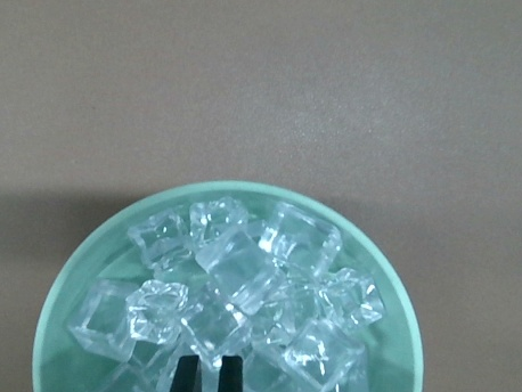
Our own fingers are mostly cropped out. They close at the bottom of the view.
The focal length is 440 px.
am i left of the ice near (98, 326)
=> No.
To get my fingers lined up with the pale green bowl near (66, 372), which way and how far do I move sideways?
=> Left by 5.3 cm.
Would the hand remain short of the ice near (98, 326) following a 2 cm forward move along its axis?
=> No.
